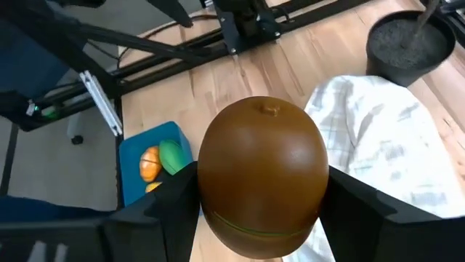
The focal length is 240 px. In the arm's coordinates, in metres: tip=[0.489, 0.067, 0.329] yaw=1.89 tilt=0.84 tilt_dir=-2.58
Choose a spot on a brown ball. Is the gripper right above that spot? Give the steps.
Brown ball: pixel (263, 175)
Where the gripper would land: (259, 171)
Error right in the image ≈ 0.007 m
Error up in the image ≈ -0.012 m
Image right, in the arm's axes = (cos(yaw), sin(yaw)) = (cos(1.89), sin(1.89)) = (-0.314, 0.949)
Image up, in the arm's axes = (-sin(yaw), cos(yaw)) = (-0.949, -0.314)
Move = error right × image right + error up × image up = 0.007 × (-0.314, 0.949) + (-0.012) × (-0.949, -0.314) = (0.009, 0.010) m
Goal = tip + move = (0.489, 0.067) + (0.009, 0.010) = (0.498, 0.077) m
Length of the move = √(0.009² + 0.010²) = 0.013 m
Lined up (within 0.02 m)? 0.013 < 0.02, so yes
